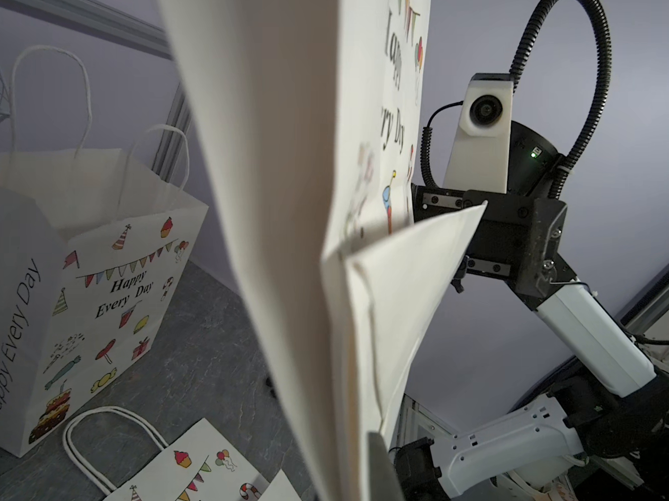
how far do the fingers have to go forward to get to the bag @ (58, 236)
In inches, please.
8.4 in forward.
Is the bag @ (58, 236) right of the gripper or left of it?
Pretty sure it's left.
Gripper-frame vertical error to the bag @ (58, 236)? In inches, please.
Move the gripper 1.1 in down.
